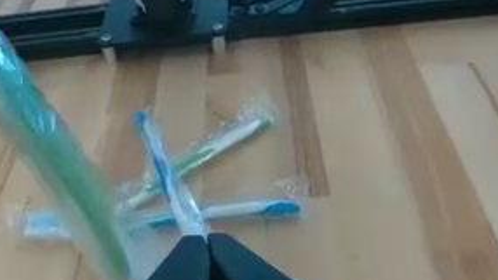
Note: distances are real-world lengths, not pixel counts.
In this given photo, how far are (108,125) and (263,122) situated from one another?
5.09 inches

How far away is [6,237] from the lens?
14.78 inches

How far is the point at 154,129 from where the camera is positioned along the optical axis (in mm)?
442

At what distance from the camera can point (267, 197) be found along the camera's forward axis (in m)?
0.39

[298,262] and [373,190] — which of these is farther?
[373,190]

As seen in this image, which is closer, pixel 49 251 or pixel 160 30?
pixel 49 251

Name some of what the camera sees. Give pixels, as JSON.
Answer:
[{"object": "slanting green toothbrush", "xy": [41, 146]}]

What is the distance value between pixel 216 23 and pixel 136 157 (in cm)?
17.0

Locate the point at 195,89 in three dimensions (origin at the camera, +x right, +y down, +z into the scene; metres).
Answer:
(-0.048, -0.044, 0.497)

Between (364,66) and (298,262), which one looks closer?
(298,262)

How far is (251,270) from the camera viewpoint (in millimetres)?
88

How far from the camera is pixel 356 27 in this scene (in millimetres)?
552

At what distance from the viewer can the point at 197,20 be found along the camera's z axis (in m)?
0.54

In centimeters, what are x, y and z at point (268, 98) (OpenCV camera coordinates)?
(1.5, -3.5, 48.0)

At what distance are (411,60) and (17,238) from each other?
1.157ft

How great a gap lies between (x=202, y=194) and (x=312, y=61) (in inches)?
7.14

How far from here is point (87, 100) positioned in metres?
0.50

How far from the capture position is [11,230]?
0.38 meters
